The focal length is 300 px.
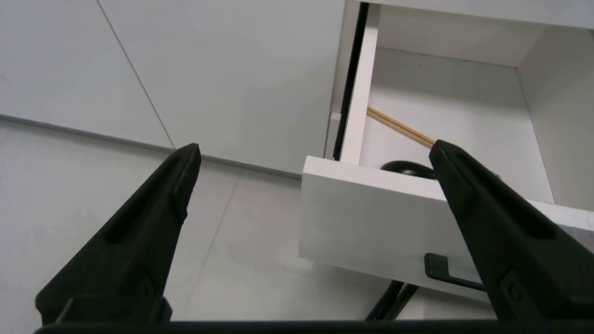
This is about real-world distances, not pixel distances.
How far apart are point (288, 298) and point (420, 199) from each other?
22.46 inches

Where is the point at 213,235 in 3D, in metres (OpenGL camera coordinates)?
(-0.220, -0.175, -0.791)

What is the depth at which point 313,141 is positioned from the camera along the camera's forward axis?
628mm

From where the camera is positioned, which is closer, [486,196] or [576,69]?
[486,196]

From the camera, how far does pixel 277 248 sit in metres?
0.769

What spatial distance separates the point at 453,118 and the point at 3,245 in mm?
1123

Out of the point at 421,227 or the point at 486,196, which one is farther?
the point at 421,227

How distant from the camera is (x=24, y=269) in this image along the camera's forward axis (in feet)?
2.472

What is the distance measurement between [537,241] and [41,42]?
83.9 cm

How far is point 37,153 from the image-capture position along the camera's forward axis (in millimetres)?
961

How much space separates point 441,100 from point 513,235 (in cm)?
51.4

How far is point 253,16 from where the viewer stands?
449 millimetres

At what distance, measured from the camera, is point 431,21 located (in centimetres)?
55.3

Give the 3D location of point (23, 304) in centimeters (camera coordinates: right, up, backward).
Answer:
(-64.9, -32.5, -70.5)

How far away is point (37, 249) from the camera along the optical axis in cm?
78.2

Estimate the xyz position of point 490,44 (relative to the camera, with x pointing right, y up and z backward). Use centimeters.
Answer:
(36.3, 23.3, -56.3)

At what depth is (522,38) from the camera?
0.542 meters

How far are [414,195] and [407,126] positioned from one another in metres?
0.312

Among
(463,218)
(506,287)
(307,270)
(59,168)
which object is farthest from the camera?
(59,168)

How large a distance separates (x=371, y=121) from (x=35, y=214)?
949mm

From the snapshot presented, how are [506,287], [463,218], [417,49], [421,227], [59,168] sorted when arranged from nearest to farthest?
[506,287]
[463,218]
[421,227]
[417,49]
[59,168]

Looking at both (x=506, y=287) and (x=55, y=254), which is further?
(x=55, y=254)

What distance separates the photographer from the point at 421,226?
0.257 m
